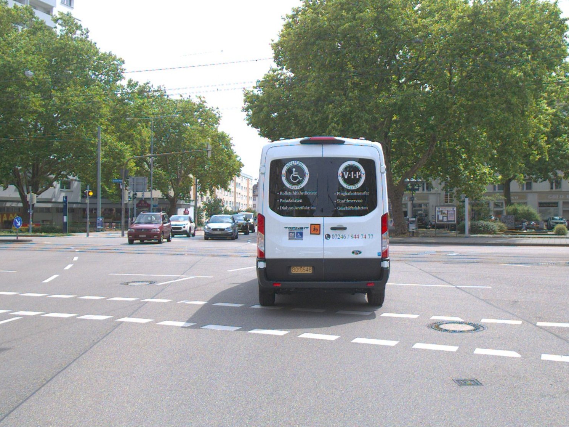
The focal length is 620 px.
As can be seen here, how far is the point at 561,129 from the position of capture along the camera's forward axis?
6584 centimetres

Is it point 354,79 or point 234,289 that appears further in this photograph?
point 354,79

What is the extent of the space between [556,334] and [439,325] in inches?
56.8

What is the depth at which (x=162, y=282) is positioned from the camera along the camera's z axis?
1347cm

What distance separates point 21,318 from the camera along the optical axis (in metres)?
9.24

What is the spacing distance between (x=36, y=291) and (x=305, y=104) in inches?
1130

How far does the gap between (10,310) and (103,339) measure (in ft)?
11.2

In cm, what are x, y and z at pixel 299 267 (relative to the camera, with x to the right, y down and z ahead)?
(21, 71, 860)

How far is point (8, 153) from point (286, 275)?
2113 inches

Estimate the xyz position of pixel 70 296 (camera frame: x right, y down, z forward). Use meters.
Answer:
(-4.00, 1.47, 11.63)

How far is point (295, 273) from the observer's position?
8616mm

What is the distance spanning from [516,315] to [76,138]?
5867 centimetres

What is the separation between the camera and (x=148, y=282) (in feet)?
44.7

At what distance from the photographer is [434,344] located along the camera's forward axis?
6.97 m

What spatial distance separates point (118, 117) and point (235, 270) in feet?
179

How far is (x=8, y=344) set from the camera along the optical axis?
24.2 ft

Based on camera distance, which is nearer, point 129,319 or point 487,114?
point 129,319

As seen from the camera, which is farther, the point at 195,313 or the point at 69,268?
the point at 69,268

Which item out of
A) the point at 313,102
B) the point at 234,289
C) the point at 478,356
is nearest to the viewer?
the point at 478,356

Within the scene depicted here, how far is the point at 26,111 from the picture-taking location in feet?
178

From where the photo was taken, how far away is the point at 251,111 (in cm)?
4355

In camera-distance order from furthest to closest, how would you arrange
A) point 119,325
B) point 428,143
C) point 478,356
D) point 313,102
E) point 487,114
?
point 428,143 → point 487,114 → point 313,102 → point 119,325 → point 478,356

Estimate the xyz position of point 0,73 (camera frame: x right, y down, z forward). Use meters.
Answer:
(-24.48, -11.54, 53.65)
